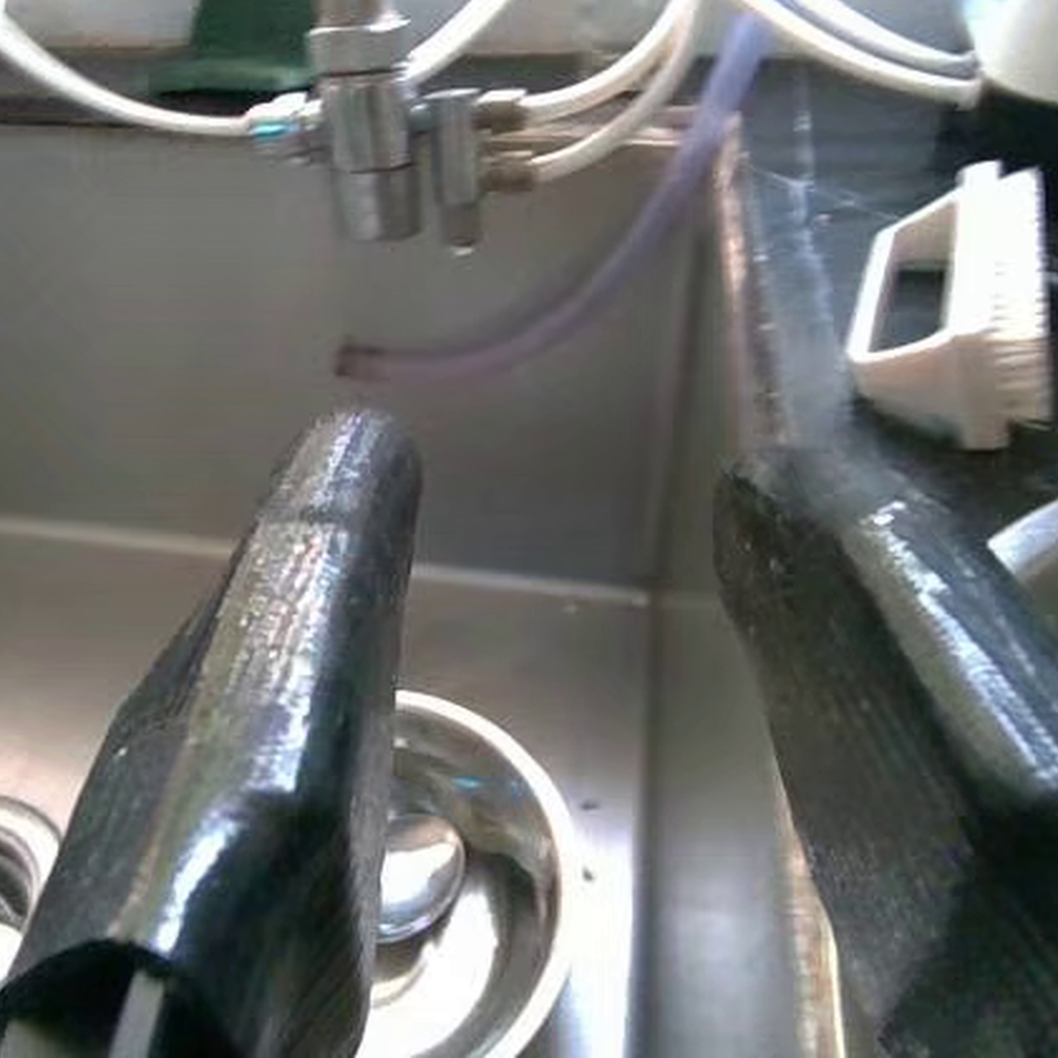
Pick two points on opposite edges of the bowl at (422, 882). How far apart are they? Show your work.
Physical span: about 4.0 cm
Opposite edges: (420, 932), (426, 814)
Span in the image = sqrt((426 - 420)^2 + (932 - 814)^2) = 118 px
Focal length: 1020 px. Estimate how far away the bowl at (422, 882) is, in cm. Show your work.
Distance = focal length * physical span / span in the image = 1020 * 4.0 / 118 = 34.6 cm
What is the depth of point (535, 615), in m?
0.474
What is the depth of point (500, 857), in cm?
36.3
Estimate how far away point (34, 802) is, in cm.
42.2
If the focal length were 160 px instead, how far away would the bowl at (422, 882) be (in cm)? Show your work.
Distance = focal length * physical span / span in the image = 160 * 4.0 / 118 = 5.4 cm
